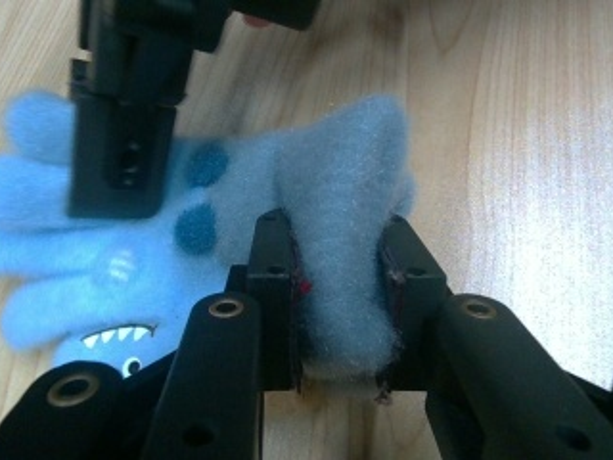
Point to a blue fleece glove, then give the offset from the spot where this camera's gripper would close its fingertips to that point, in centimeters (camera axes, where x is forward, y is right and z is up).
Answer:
(121,259), offset (-1.2, -5.1, 0.0)

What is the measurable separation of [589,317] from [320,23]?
0.442ft

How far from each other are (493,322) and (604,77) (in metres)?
0.110

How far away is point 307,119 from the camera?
0.146 meters

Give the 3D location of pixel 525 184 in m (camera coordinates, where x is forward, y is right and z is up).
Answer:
(0.125, 0.064, 0.013)

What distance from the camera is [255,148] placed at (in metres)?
0.114

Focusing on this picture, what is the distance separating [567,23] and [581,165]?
5.6cm

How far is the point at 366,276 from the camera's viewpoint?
8.5 cm

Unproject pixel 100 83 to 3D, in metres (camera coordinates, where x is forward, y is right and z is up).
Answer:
(0.090, -0.046, 0.033)

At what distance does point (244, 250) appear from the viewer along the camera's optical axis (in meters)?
0.097

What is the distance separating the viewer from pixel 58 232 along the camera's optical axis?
0.344 feet

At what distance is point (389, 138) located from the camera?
95 millimetres

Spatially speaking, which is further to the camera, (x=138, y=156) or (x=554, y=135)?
(x=554, y=135)

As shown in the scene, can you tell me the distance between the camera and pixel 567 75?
13.6 centimetres

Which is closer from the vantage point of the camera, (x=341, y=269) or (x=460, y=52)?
(x=341, y=269)

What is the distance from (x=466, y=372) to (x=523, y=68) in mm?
119

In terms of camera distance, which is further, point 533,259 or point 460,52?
point 460,52

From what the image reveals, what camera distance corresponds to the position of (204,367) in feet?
0.187
